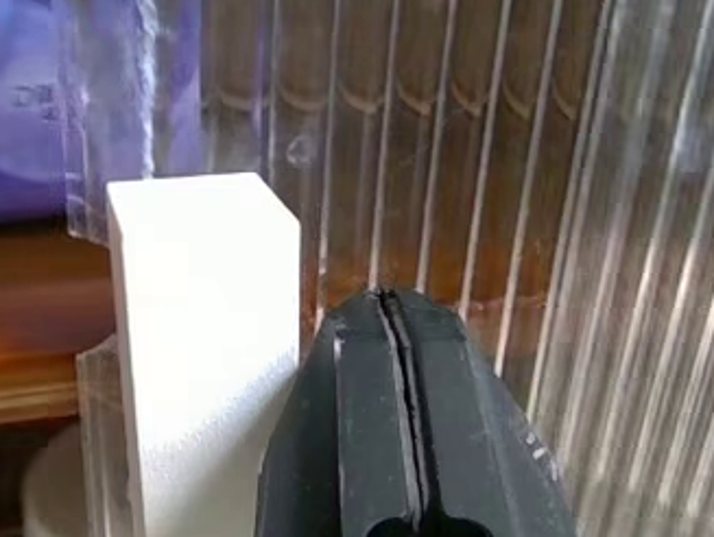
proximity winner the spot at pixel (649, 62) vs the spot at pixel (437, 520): spot at pixel (437, 520)
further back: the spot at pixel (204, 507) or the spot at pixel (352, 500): spot at pixel (204, 507)
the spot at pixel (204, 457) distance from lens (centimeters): 9.3
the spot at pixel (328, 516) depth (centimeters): 6.8
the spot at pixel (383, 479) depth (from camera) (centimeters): 7.2
